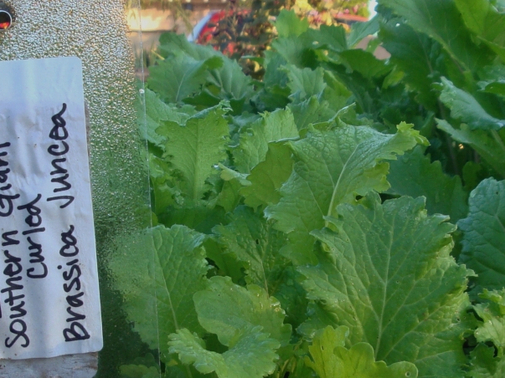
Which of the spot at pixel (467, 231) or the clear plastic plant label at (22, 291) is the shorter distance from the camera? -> clear plastic plant label at (22, 291)
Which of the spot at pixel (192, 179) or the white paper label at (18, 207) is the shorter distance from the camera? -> white paper label at (18, 207)
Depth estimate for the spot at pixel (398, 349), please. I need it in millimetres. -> 423
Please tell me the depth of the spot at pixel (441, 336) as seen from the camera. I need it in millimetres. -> 422
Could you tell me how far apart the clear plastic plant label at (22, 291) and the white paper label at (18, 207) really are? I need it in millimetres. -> 28
